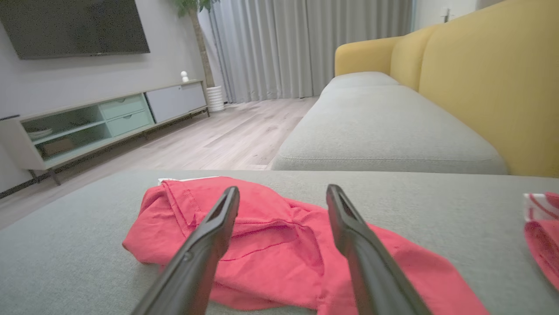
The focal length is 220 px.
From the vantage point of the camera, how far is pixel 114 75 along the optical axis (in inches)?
82.89

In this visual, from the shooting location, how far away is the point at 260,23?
322.3 cm

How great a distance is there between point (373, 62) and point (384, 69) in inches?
5.89

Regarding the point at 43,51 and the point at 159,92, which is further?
the point at 159,92

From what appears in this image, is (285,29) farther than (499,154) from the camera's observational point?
Yes

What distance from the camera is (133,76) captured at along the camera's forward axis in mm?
2298

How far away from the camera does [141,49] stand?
2273mm

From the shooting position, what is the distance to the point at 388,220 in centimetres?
25.0

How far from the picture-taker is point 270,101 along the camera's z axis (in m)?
3.51

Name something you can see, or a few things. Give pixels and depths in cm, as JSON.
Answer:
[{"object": "low cabinet", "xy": [100, 117], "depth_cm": 175.5}, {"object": "wall television", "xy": [74, 26], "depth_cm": 168.1}]

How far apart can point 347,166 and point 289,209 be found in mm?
332

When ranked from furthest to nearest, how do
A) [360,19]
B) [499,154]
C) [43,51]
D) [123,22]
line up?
[360,19]
[123,22]
[43,51]
[499,154]

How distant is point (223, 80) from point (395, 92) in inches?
132.95

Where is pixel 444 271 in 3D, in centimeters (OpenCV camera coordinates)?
(12.5, 7.3, 16.0)

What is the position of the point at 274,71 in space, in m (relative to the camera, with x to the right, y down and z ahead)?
(-0.077, -1.688, 3.478)

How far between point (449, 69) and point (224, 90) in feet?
11.87

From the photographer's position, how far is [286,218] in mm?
217

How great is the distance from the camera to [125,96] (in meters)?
1.91
